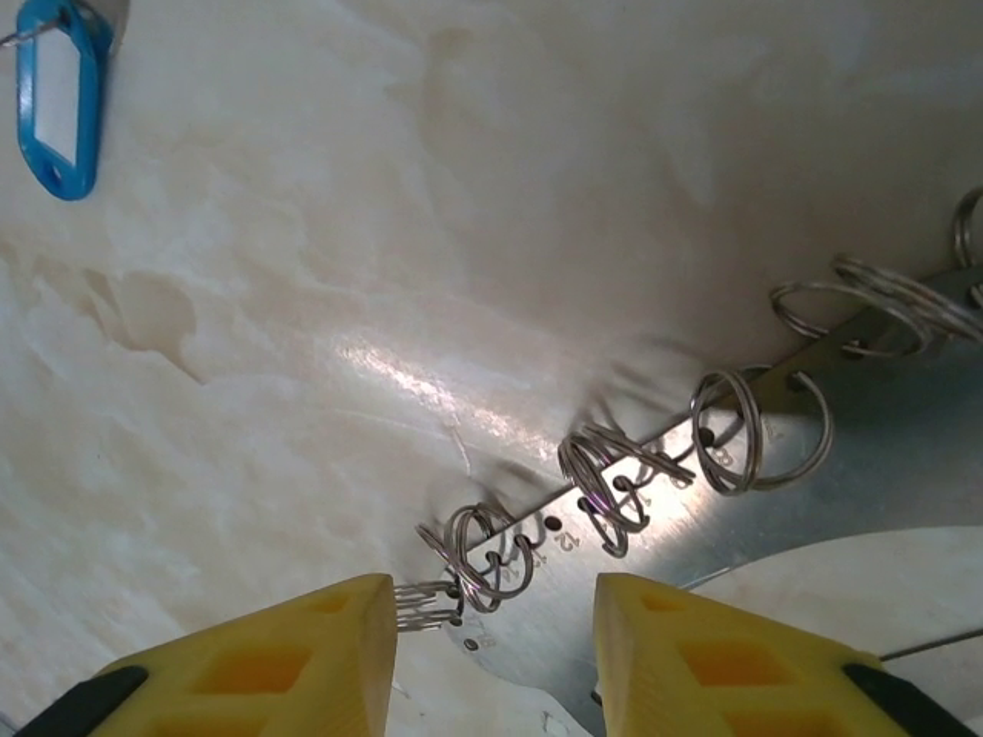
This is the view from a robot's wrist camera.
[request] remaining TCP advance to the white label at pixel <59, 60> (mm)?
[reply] 86 millimeters
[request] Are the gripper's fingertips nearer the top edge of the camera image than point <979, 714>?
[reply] yes
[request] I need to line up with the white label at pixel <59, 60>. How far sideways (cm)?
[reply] left 9.9 centimeters
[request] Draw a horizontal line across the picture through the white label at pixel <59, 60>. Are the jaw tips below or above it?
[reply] below
